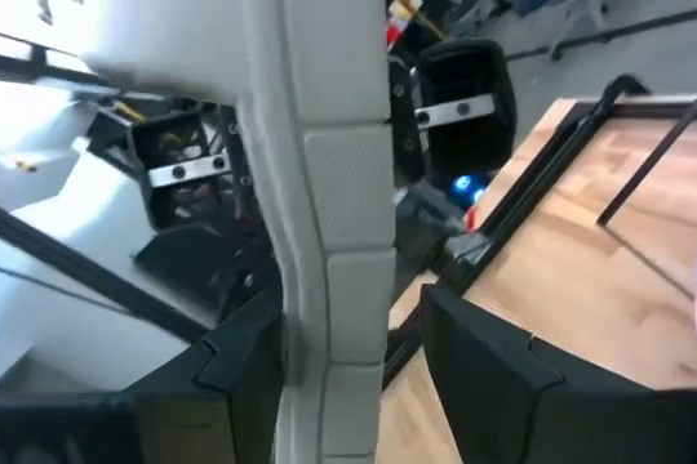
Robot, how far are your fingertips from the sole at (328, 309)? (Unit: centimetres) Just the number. 1.8
